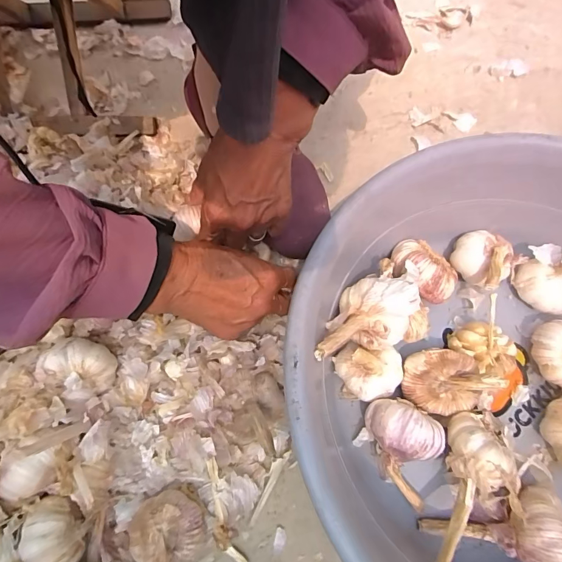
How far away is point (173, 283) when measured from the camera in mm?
285

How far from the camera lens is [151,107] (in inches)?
19.89

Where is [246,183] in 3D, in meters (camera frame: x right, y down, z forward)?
(-0.028, -0.079, 0.312)

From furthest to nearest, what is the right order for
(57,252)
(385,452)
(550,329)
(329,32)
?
(550,329)
(385,452)
(329,32)
(57,252)

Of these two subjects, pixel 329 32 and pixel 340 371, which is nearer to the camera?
pixel 329 32

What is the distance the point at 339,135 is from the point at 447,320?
0.261 metres

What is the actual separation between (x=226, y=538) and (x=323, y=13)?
389 mm

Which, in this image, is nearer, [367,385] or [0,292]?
[0,292]

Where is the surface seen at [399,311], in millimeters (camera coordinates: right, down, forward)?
(94, 24, 304)

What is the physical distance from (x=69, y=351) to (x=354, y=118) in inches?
16.42

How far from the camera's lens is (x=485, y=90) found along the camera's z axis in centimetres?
51.1

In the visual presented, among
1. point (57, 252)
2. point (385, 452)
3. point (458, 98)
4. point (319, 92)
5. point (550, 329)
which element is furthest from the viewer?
point (458, 98)

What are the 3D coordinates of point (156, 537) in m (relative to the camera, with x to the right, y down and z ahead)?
(-0.091, 0.188, 0.281)

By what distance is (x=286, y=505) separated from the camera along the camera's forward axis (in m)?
0.329

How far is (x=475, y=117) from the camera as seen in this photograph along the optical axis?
49.1 cm

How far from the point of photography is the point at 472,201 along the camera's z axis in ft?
1.220

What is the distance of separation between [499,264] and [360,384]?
6.77 inches

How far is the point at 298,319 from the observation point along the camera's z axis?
0.873 ft

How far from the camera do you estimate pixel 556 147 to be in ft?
1.058

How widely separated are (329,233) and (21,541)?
0.311 meters

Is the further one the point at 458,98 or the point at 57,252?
the point at 458,98

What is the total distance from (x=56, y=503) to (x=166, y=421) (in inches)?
3.72

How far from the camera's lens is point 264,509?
0.326 metres
